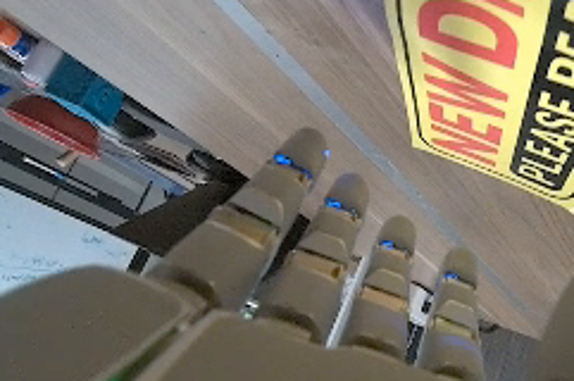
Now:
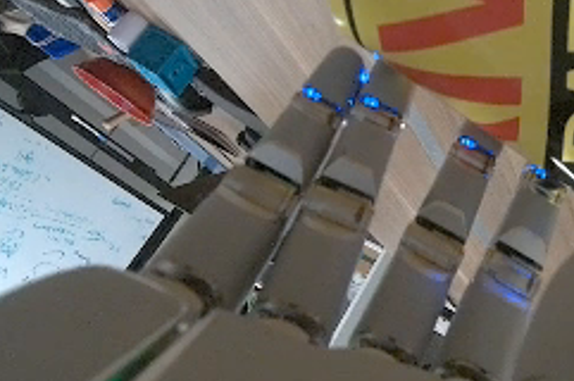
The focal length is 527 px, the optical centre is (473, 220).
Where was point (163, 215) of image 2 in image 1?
[137, 246]
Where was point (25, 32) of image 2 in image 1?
out of view
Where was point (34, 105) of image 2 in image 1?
out of view
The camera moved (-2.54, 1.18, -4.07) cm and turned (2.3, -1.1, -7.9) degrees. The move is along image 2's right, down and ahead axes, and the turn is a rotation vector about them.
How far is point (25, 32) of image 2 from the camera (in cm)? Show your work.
Match in image 1: out of view, so can't triangulate
Estimated depth ≈ 119.7 cm
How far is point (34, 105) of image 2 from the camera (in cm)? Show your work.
Match in image 1: out of view, so can't triangulate
Estimated depth ≈ 157.7 cm
